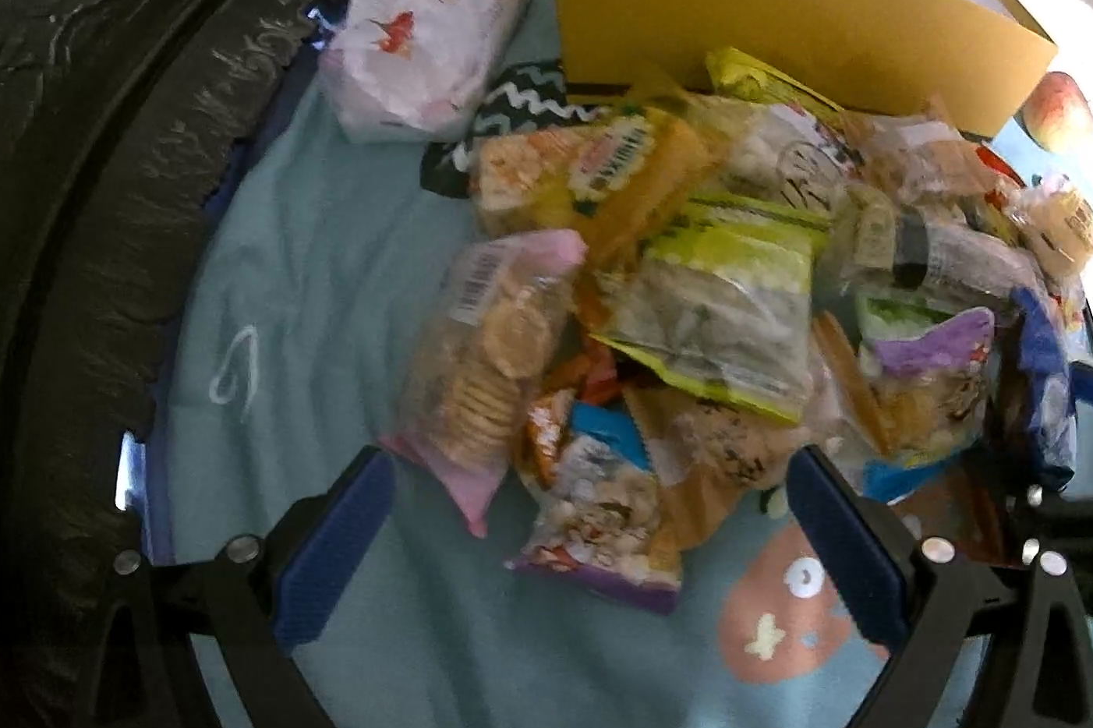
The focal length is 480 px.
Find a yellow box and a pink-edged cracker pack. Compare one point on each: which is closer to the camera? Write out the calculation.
Yellow box: pixel (784, 12), depth ≈ 19.6 cm
Pink-edged cracker pack: pixel (488, 355), depth ≈ 15.5 cm
Depths: 15.5 < 19.6
Closer to the camera: pink-edged cracker pack
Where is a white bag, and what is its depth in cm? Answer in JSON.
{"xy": [426, 36], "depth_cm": 23.8}
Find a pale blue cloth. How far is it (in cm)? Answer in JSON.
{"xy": [316, 254], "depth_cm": 23.8}
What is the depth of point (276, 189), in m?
0.236
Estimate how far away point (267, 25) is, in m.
0.226
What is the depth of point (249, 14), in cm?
21.4
